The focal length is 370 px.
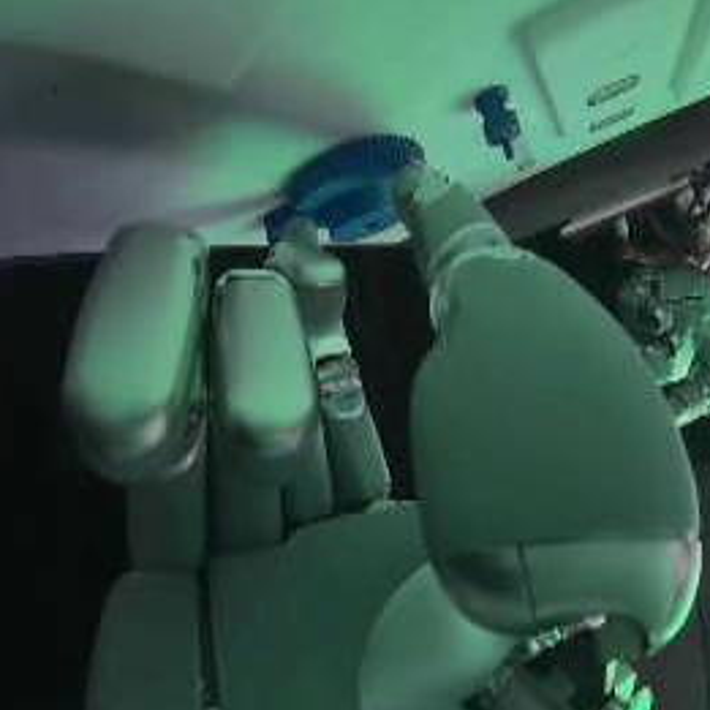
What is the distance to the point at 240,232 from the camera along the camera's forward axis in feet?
0.58

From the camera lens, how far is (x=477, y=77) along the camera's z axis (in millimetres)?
102

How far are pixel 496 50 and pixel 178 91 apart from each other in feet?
0.29

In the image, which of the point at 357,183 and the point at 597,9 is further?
the point at 357,183

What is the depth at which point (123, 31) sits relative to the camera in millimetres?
48

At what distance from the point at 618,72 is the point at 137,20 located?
15.1cm

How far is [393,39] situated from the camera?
0.08m

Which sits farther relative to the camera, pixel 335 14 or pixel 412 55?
pixel 412 55

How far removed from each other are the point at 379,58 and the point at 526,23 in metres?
0.04

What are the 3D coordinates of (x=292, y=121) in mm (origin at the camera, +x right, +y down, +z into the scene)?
(-20, -56, 101)

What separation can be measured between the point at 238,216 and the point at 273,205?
17mm

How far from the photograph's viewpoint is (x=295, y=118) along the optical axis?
0.328 feet

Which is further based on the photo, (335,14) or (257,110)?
(257,110)

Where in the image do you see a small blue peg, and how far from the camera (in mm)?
(493,121), 112 mm

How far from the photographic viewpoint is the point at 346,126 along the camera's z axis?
113 mm

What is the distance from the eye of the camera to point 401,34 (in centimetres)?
7.5

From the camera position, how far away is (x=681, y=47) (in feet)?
0.27

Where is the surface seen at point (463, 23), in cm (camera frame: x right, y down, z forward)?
(2.7, -6.7, 7.4)
